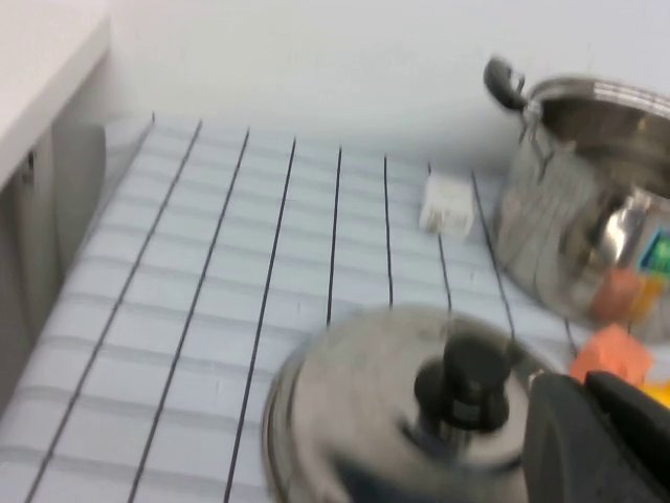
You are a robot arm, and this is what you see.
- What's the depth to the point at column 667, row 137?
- Approximately 0.605 metres.
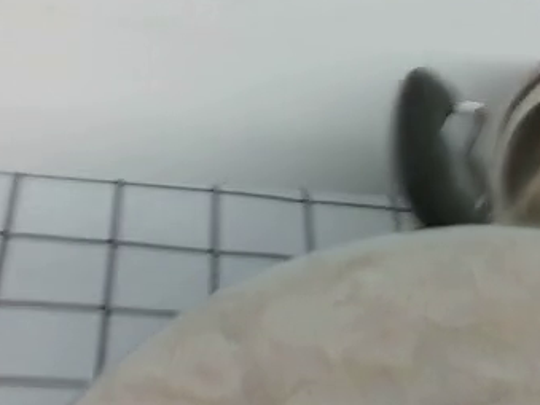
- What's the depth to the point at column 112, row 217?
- Approximately 0.485 metres.
